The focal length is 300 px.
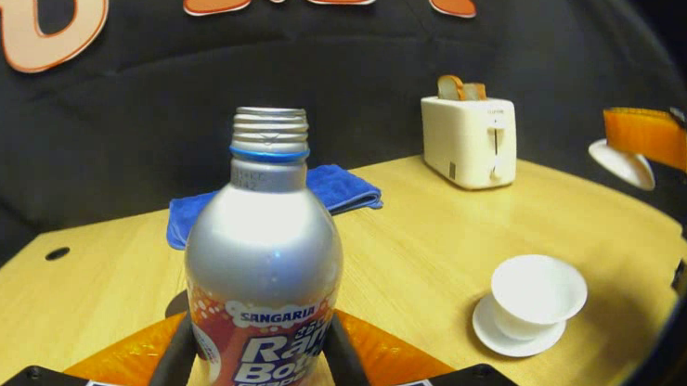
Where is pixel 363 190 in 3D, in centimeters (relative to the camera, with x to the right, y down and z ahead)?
(3.0, -0.4, 43.4)

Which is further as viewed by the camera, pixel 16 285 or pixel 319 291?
pixel 16 285

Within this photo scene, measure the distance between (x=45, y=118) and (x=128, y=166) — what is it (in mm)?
199

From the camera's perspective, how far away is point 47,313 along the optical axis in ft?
0.587

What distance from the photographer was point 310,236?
3.61 inches

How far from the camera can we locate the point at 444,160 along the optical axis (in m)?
0.526

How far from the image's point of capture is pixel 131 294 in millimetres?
238

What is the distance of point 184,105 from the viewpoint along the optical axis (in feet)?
1.337

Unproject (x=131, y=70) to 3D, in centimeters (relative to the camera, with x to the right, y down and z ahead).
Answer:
(-31.8, -22.8, 34.3)

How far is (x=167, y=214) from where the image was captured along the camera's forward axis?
443 millimetres

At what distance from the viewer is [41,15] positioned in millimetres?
211

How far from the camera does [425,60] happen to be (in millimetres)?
535

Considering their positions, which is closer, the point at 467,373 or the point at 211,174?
the point at 467,373

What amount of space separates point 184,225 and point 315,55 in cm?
38.3

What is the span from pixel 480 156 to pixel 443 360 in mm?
369

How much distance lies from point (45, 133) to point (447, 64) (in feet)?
2.632

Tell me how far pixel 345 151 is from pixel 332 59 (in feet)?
0.654

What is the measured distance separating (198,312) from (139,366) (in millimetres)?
33

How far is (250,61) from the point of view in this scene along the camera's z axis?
423 mm

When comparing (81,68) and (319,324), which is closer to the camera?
(319,324)

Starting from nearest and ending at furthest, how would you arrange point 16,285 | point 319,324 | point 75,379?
point 75,379 < point 319,324 < point 16,285

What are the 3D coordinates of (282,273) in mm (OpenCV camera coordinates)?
(-17, 27, 83)

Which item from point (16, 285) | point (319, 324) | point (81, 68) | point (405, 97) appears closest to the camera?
point (319, 324)
